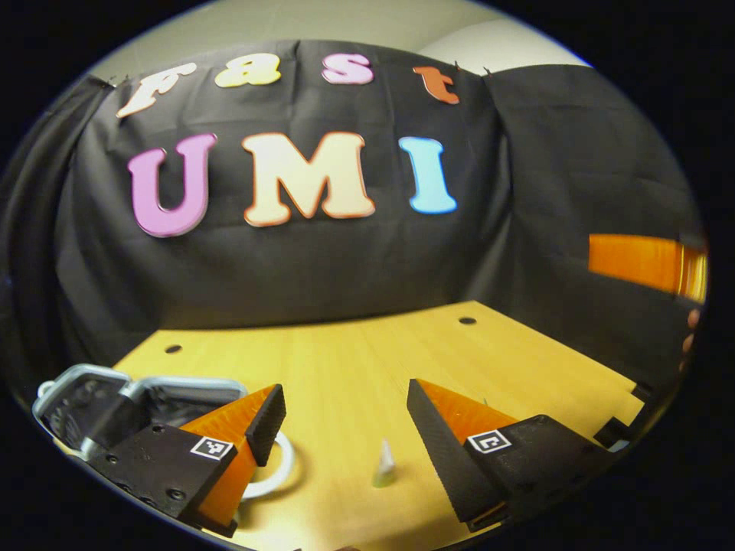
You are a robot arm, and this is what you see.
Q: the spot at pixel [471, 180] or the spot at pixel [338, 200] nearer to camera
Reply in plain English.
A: Between the spot at pixel [338, 200] and the spot at pixel [471, 180], the nearer to the camera turns out to be the spot at pixel [338, 200].
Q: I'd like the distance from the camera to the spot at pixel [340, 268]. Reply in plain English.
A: As far as I can tell, the spot at pixel [340, 268] is 66.3 cm from the camera.
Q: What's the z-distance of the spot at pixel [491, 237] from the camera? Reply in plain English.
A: Seen from the camera, the spot at pixel [491, 237] lies at a depth of 80.5 cm.
